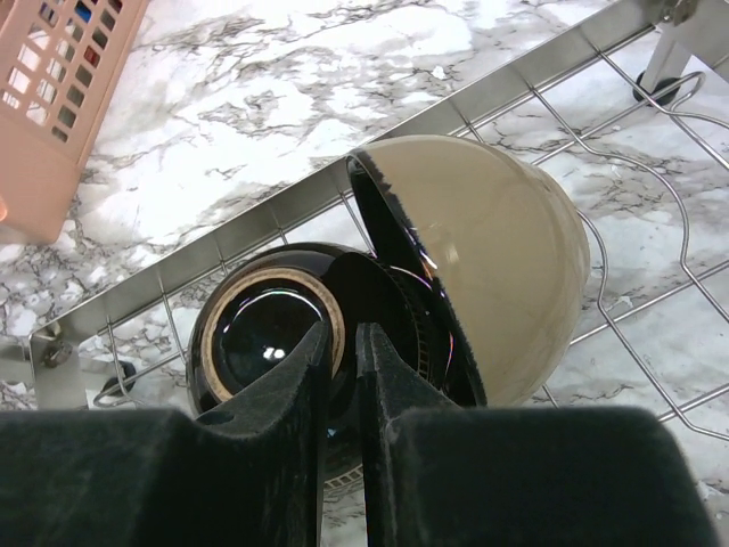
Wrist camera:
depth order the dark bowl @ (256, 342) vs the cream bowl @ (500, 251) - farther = dark bowl
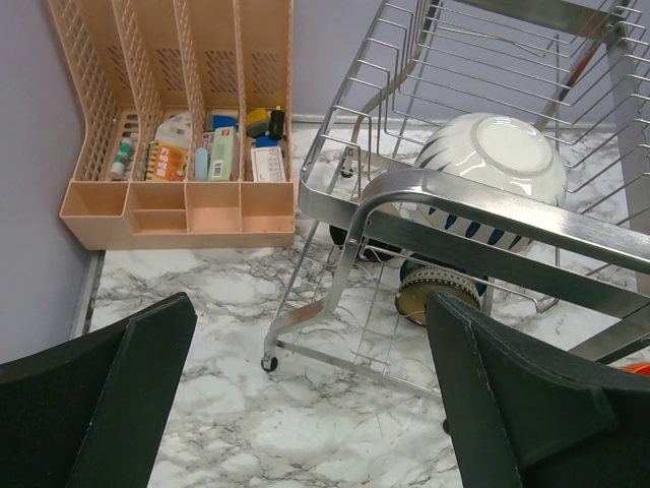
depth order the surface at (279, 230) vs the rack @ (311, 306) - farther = surface at (279, 230)
